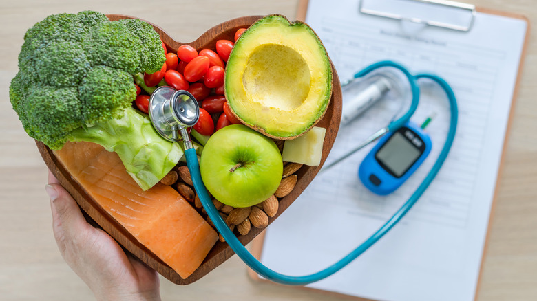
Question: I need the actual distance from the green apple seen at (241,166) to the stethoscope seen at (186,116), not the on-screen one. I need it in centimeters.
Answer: 7 centimeters

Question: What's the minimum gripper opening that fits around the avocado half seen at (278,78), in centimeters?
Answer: 9 centimeters

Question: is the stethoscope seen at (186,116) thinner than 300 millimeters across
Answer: Yes

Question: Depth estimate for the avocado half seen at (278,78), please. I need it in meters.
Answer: 0.48 meters

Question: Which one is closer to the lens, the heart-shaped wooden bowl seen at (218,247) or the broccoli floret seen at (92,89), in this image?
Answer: The broccoli floret

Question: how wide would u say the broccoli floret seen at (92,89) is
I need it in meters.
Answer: 0.13 meters

